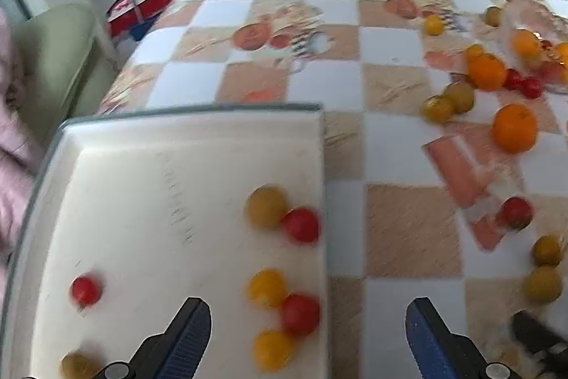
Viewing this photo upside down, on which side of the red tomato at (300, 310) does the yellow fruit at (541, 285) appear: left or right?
left
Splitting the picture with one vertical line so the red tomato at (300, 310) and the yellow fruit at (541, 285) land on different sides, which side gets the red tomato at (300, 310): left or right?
left
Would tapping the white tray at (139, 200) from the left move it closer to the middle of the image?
yes
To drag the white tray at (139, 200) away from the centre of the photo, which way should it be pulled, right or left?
left
